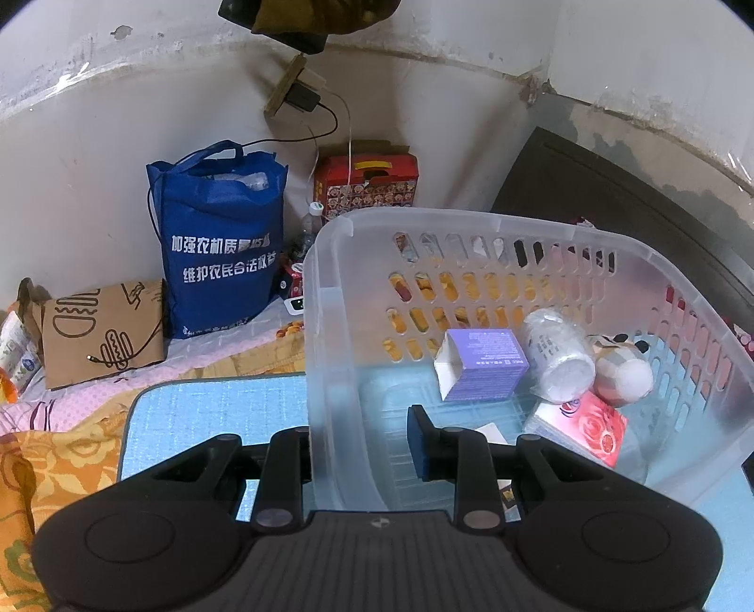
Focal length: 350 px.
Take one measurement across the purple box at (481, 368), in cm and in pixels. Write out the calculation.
Actual size ≈ 5.0 cm
Opposite edges: (481, 329), (481, 399)
Size in the image = 399 − 329 = 70 px
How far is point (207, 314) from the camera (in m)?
0.652
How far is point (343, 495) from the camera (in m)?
0.090
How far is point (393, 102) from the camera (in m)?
0.718
